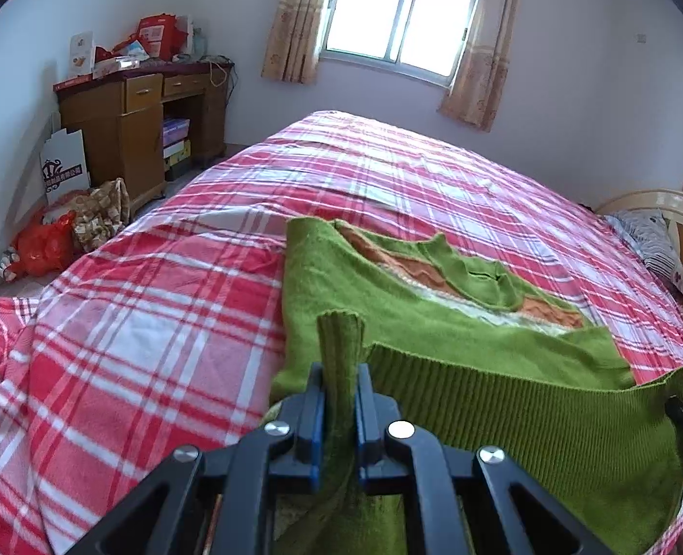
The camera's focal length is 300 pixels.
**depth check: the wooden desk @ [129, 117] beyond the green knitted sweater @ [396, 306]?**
yes

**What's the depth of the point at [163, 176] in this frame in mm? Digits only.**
1413

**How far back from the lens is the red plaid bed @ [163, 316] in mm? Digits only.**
184

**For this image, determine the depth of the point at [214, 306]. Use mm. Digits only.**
201

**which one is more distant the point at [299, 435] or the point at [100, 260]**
point at [100, 260]

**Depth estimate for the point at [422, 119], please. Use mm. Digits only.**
1849

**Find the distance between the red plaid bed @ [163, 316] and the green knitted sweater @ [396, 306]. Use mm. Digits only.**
176

